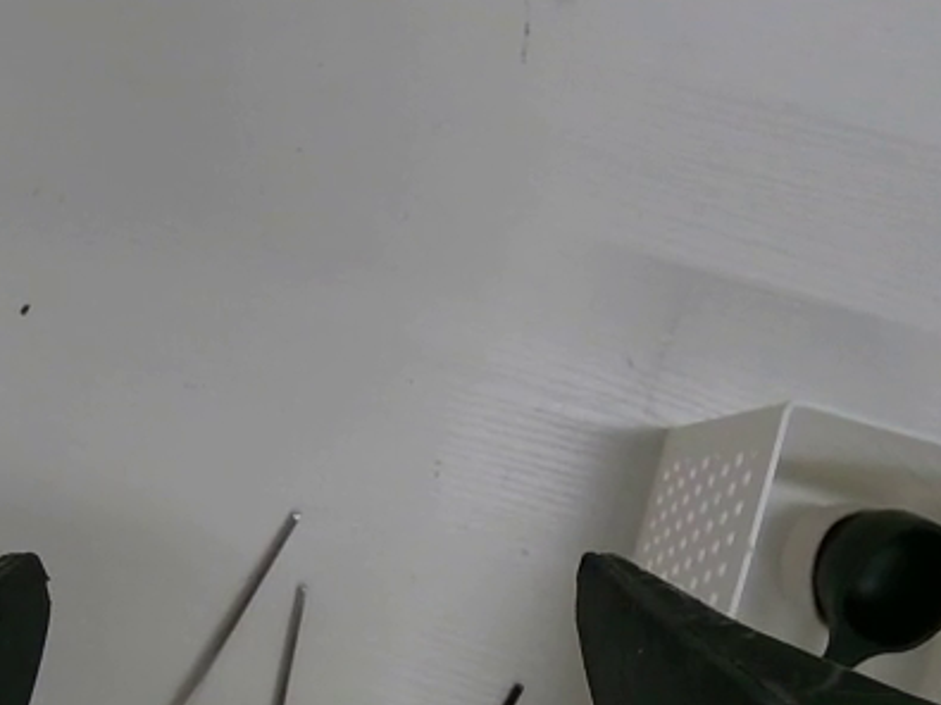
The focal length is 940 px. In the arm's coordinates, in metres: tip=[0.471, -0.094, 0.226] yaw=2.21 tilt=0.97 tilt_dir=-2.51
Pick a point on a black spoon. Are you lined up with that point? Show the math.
Black spoon: at (889, 579)
Spot straight below the gripper: (324, 560)
Offset right in the image ≈ 0.187 m
Offset up in the image ≈ -0.008 m
Image right, in the arm's axes = (cos(yaw), sin(yaw)) = (cos(2.21), sin(2.21)) = (-0.597, 0.803)
Image up, in the arm's axes = (-sin(yaw), cos(yaw)) = (-0.803, -0.597)
Move = offset right * image right + offset up * image up = 0.187 * (-0.597, 0.803) + (-0.008) * (-0.803, -0.597) = (-0.105, 0.155) m
Target = tip + move = (0.471, -0.094) + (-0.105, 0.155) = (0.366, 0.061) m
Length of the move = sqrt((-0.105)^2 + 0.155^2) = 0.187 m
Lined up (within 0.02 m)? 0.187 >= 0.02, so no
